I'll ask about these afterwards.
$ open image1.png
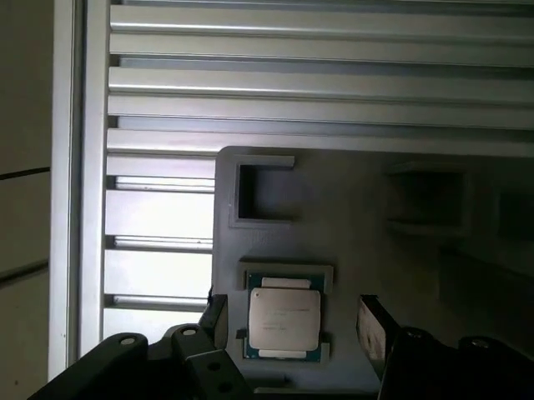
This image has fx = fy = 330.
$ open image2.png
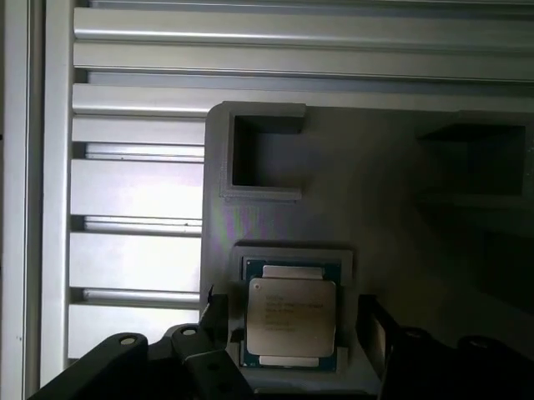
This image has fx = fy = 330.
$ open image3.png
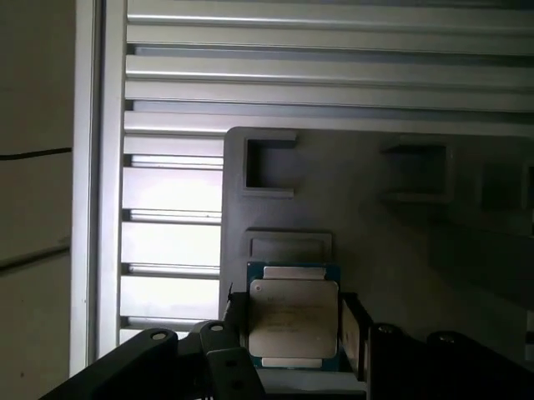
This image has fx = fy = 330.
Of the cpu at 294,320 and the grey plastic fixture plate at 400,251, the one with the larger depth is the grey plastic fixture plate.
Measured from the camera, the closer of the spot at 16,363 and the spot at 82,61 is the spot at 82,61.
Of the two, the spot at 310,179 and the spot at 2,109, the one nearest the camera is the spot at 310,179.
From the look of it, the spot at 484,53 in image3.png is twenty-three centimetres from the camera.
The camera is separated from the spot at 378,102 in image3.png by twenty-three centimetres.
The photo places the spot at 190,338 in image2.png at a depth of ten centimetres.
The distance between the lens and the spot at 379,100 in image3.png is twenty-three centimetres.
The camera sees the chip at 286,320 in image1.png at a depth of twenty centimetres.
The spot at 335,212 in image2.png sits seventeen centimetres from the camera.
